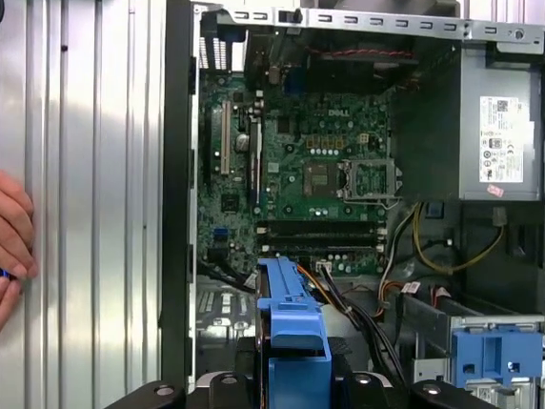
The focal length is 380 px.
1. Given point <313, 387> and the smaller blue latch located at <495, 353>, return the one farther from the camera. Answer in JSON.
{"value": "smaller blue latch located at <495, 353>"}
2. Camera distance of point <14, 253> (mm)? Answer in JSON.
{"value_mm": 420}
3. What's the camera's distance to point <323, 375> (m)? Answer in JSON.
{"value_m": 0.127}
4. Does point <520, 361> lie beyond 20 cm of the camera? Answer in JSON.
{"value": true}
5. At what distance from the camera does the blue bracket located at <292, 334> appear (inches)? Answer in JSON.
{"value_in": 5.1}
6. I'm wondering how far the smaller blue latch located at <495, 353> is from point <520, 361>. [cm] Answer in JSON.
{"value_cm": 2.4}
